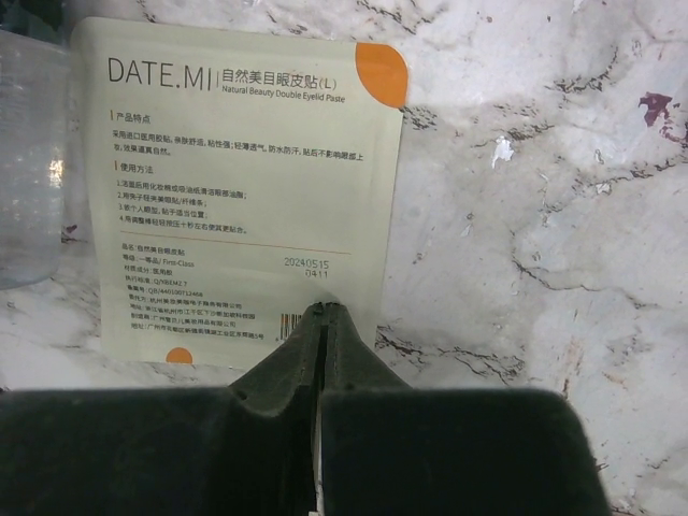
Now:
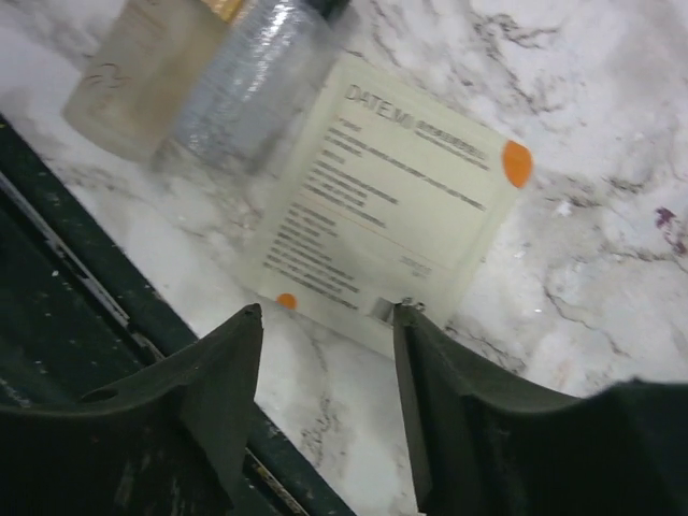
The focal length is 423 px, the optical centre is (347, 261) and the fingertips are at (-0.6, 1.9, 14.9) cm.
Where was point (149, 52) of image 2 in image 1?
out of view
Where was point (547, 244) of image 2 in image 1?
[498, 206]
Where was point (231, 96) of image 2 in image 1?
out of view
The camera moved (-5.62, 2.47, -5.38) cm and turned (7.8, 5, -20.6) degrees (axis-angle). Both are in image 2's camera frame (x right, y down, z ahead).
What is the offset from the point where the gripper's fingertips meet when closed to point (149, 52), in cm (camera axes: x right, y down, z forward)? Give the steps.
Match in image 1: out of view, so can't triangulate
Estimated depth ≈ 15.9 cm
Right of the camera ≈ -7.5 cm
Down from the camera ≈ -8.0 cm
Offset = (right, down, depth) - fingertips = (-7.5, -8.0, 15.9) - (-0.6, 1.9, 14.9) = (-6.9, -9.9, 1.0) cm
Between the fingers? no
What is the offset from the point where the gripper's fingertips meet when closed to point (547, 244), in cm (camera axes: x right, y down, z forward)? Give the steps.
Match in image 1: (498, 206)
Lens distortion: small
Corrected for the turn = (498, 206) rotated by (-7.8, -5, 20.6) degrees = (457, 312)
Shift in x = 457 - 547 = -90 px
Pixels from centre = 457 - 347 = 110 px
Depth = (focal length * move right - pixels from centre * move ahead) / shift = (423 * (-5.62) - 110 * (-5.38)) / (-90) = (-2377.26 - (-591.8)) / (-90) = -1785.46 / (-90) = 19.8 cm
Right of the camera = (x - centre x) * depth / focal length = (547 - 347) * 19.8 / 423 = 9.4 cm
Down from the camera = (y - centre y) * depth / focal length = (244 - 261) * 19.8 / 423 = -0.8 cm
Offset = (right, down, depth) - fingertips = (9.4, -0.8, 19.8) - (-0.6, 1.9, 14.9) = (10.0, -2.7, 4.9) cm
Between the fingers? no
